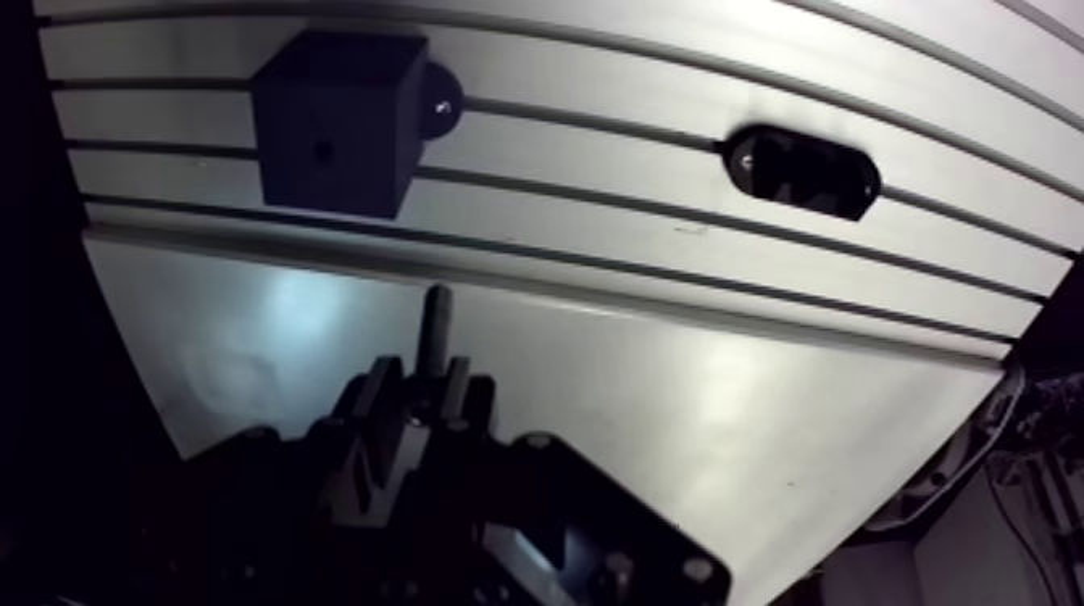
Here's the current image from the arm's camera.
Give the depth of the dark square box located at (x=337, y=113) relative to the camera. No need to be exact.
265 millimetres
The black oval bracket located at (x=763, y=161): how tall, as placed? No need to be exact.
39 millimetres
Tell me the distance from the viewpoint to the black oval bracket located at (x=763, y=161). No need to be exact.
329 millimetres
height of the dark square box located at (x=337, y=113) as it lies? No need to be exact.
71 millimetres
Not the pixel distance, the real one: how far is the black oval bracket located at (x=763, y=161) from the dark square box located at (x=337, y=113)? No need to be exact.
231 millimetres
